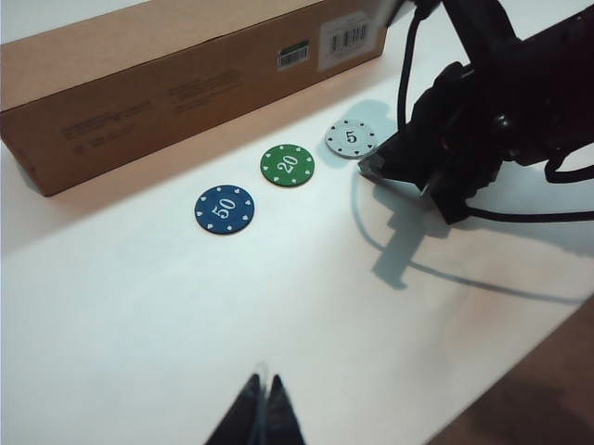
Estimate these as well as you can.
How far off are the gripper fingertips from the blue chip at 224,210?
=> Approx. 190 mm.
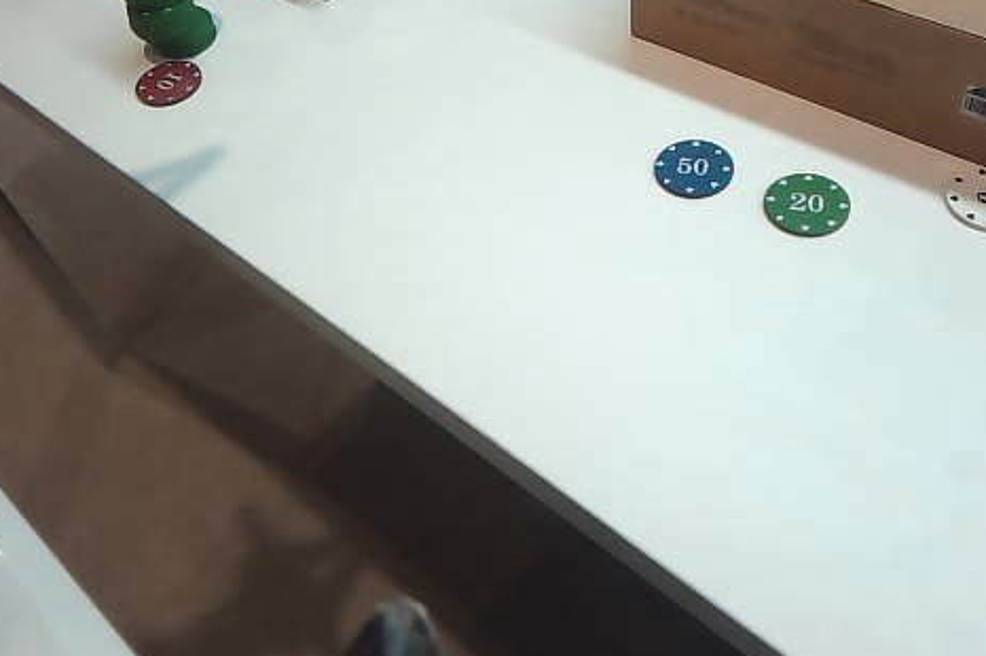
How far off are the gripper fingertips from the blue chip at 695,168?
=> Approx. 403 mm.
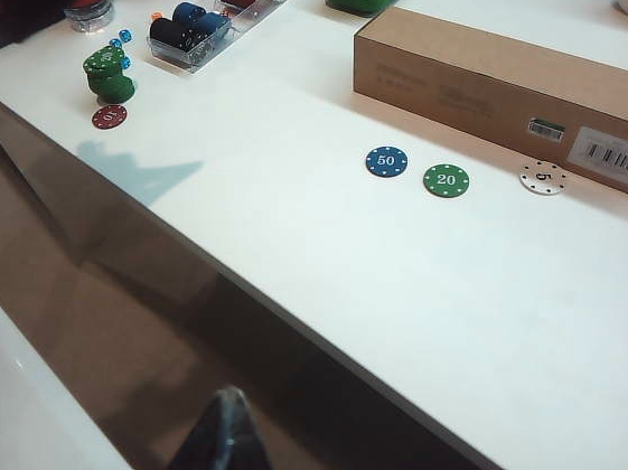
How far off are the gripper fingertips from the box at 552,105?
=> Approx. 412 mm.
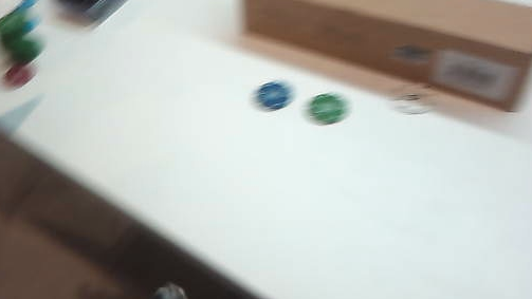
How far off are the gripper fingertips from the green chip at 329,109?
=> Approx. 392 mm.
